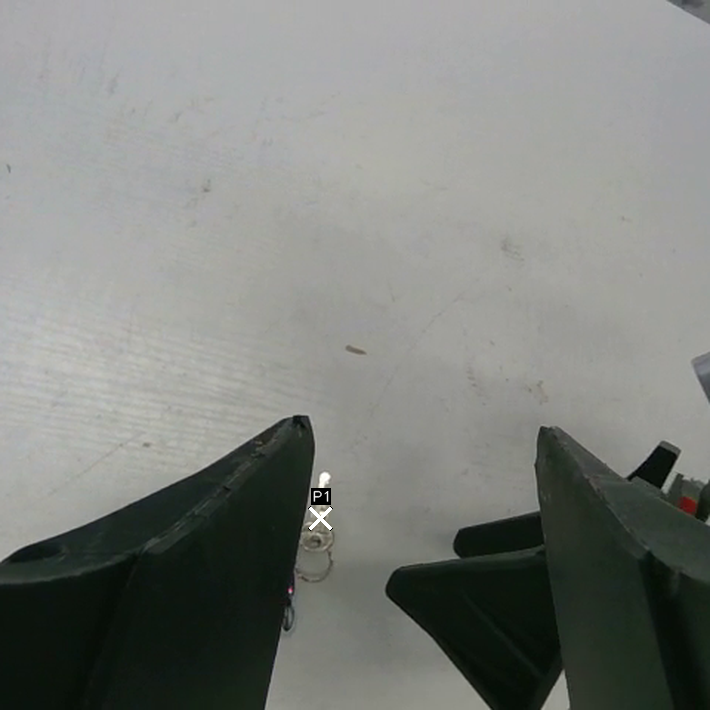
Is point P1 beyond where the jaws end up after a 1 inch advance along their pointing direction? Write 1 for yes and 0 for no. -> 1
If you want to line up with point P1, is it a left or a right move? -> left
